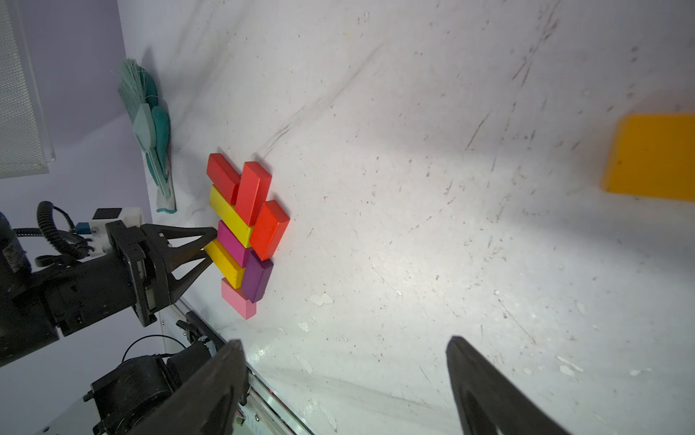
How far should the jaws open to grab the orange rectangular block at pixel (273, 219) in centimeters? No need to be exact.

approximately 3 cm

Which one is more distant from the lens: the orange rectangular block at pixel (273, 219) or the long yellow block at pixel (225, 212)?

the long yellow block

